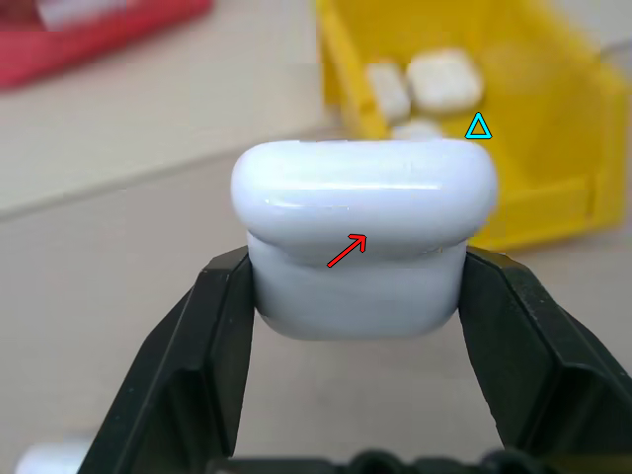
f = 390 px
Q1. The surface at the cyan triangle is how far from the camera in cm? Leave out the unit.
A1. 24.2

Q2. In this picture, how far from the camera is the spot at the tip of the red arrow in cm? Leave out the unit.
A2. 7.2

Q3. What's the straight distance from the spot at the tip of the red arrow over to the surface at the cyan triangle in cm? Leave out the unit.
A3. 20.6

